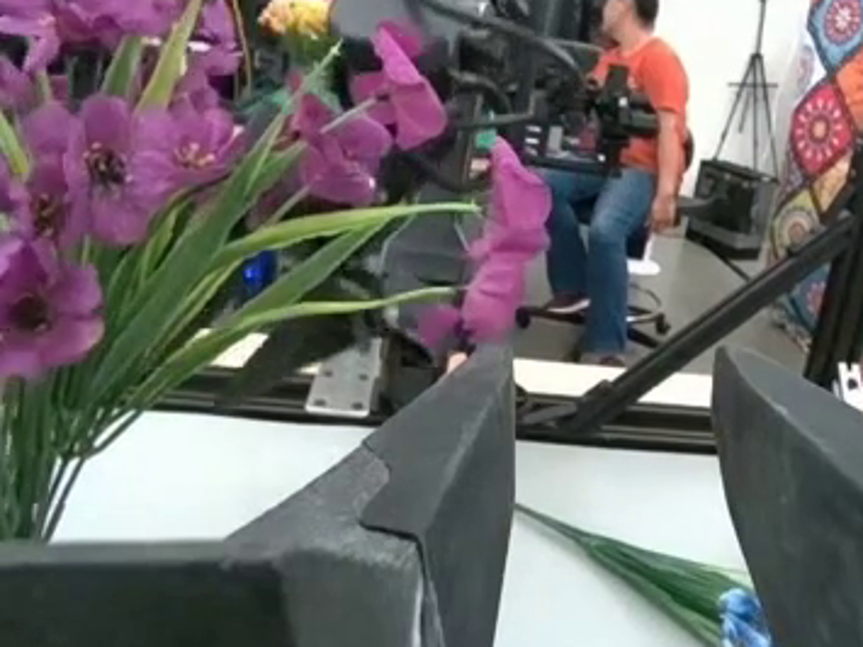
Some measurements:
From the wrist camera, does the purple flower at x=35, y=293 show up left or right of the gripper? Left
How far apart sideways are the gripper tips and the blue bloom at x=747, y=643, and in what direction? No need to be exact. 11 centimeters to the right
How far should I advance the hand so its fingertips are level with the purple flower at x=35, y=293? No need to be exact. Around 7 centimeters
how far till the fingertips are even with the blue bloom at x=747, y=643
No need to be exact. Around 25 centimeters
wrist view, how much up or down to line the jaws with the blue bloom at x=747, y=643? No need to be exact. 32 centimeters down
